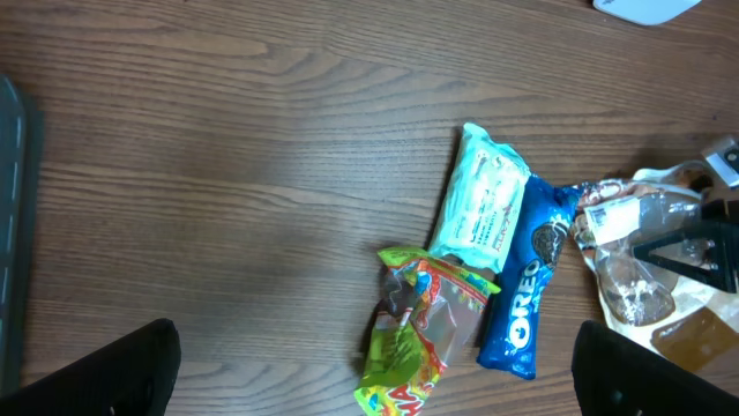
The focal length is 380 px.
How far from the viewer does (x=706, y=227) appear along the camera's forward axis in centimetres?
32.2

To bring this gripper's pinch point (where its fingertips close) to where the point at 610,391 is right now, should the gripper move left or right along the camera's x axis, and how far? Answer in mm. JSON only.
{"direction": "right", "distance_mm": 49}

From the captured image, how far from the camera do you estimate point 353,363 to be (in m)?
0.357

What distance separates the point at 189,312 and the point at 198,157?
0.442 feet

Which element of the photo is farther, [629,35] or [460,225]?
[629,35]

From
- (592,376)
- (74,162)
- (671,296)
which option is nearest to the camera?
(592,376)

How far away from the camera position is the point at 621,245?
0.373 m

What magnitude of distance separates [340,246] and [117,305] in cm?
19.5

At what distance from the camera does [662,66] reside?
405mm

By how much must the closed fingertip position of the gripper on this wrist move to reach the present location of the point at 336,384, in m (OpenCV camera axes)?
(-0.032, 0.132, 0.260)

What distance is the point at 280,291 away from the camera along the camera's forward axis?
0.339m

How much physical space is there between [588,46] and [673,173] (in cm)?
15.7

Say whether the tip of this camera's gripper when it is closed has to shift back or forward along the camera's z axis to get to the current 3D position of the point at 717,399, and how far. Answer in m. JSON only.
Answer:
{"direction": "back", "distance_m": 0.034}

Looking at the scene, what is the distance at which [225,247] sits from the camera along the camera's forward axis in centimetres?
32.8

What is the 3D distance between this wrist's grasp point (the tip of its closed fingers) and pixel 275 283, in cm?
26.0

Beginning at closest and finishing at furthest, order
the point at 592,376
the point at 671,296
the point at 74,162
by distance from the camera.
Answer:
1. the point at 592,376
2. the point at 74,162
3. the point at 671,296

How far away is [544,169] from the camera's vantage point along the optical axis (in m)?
0.384

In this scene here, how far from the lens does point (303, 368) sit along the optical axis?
1.141 ft

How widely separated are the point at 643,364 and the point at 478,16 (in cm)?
36.6

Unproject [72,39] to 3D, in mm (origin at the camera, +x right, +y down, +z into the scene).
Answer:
(-238, -135, 296)

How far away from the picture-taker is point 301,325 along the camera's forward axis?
1.133ft

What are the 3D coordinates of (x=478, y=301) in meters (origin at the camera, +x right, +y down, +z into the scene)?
(0.095, 0.081, 0.332)

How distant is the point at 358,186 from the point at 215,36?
17.7 centimetres

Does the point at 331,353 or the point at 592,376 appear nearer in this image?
the point at 592,376

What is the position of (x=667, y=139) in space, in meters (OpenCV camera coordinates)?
(0.330, -0.078, 0.412)

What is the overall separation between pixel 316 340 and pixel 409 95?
9.63 inches
